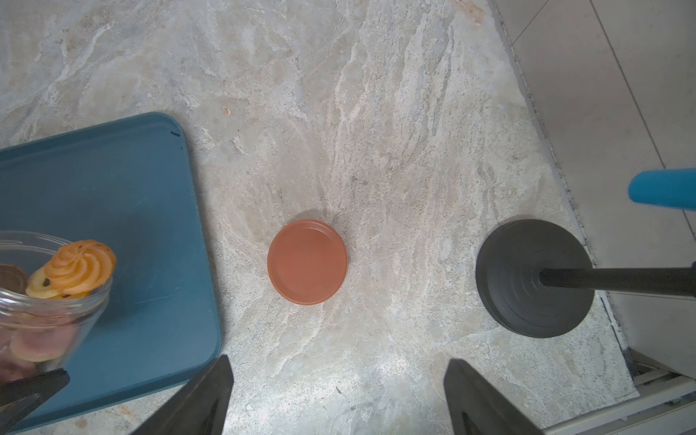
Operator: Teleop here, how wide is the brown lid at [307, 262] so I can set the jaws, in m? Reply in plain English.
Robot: For the brown lid at [307, 262], the width is 0.082 m.
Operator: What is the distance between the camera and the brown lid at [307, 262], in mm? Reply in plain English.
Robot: In camera coordinates, the brown lid at [307, 262] has a depth of 249 mm.
